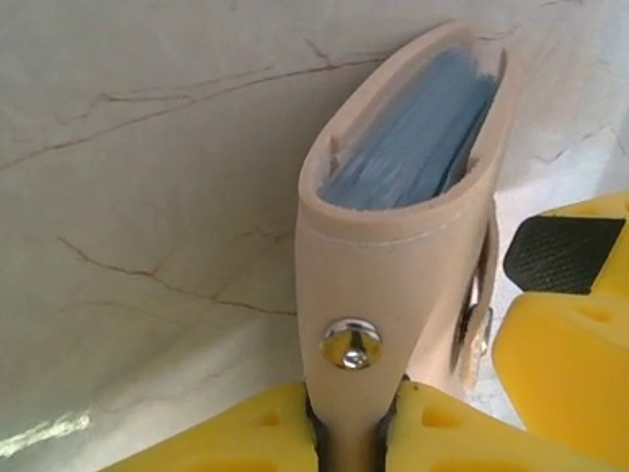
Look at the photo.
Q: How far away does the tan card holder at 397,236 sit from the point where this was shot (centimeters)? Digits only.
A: 7.9
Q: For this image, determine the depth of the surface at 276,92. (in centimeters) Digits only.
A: 9.0
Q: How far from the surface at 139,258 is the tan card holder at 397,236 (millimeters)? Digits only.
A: 34
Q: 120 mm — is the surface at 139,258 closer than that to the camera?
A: Yes.
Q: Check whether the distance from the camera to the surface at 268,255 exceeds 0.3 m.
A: No.
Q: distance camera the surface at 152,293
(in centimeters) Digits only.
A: 9.0
